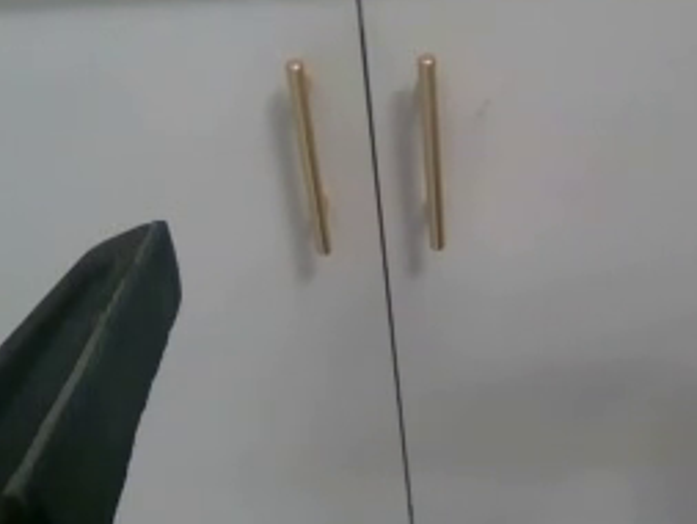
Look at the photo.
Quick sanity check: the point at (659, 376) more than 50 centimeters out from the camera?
yes
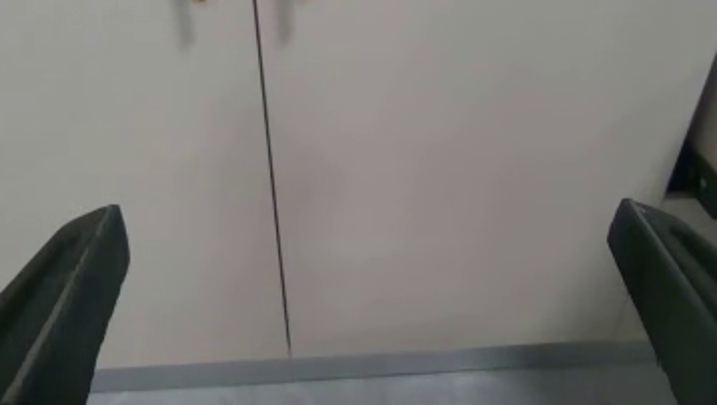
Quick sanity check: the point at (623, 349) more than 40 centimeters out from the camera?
yes
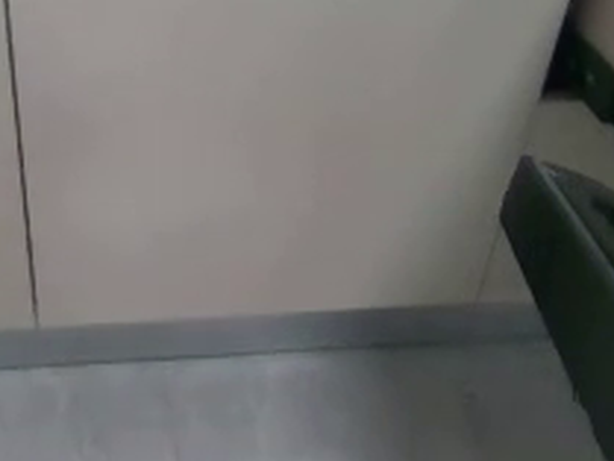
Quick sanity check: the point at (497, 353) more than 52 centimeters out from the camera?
yes
